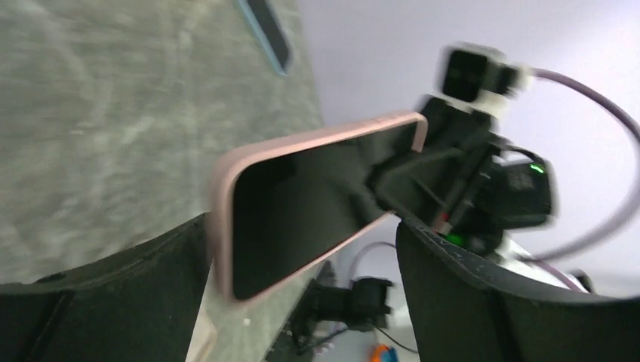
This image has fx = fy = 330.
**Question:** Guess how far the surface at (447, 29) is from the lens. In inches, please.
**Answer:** 24.7

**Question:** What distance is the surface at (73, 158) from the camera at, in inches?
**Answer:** 9.9

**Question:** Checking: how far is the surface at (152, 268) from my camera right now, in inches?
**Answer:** 3.6

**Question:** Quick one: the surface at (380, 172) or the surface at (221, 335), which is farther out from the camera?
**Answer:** surface at (221, 335)

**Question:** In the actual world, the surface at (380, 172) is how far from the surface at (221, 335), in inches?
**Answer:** 12.4

